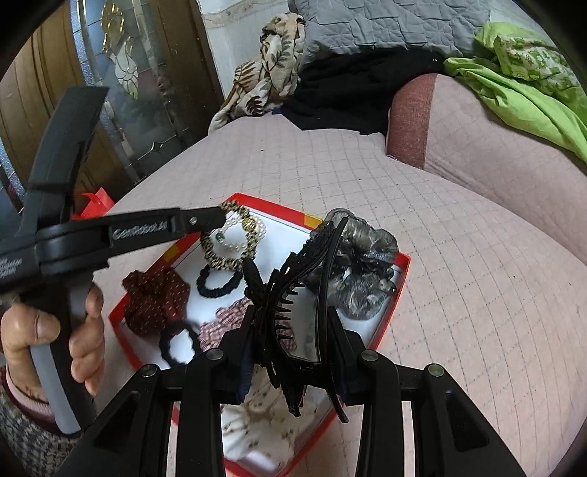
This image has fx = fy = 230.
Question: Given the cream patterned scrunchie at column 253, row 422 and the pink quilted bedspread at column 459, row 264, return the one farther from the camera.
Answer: The pink quilted bedspread is deeper.

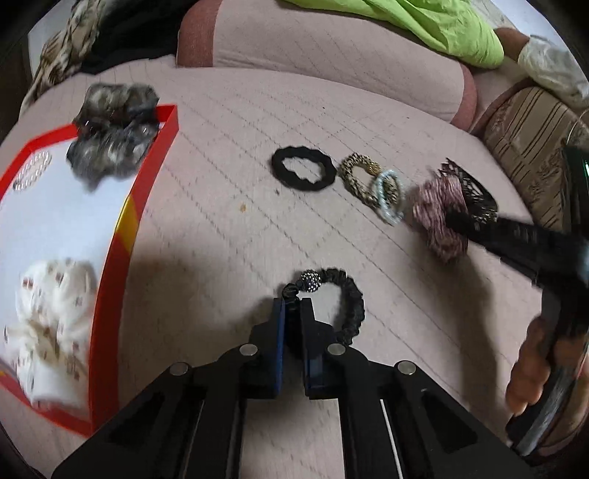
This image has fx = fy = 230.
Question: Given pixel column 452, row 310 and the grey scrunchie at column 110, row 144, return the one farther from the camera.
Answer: Pixel column 452, row 310 is deeper.

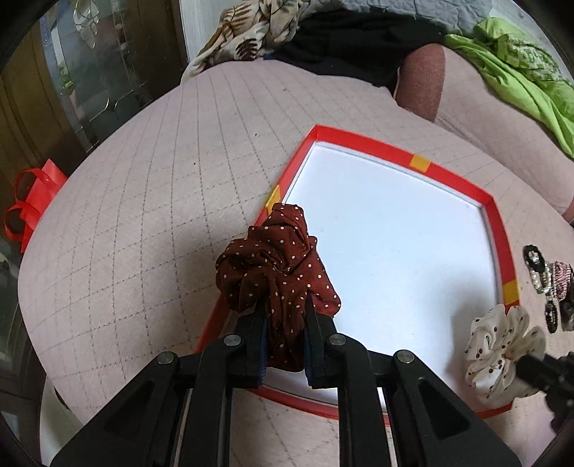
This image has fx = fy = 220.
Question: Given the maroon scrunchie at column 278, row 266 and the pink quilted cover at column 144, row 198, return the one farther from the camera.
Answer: The pink quilted cover is deeper.

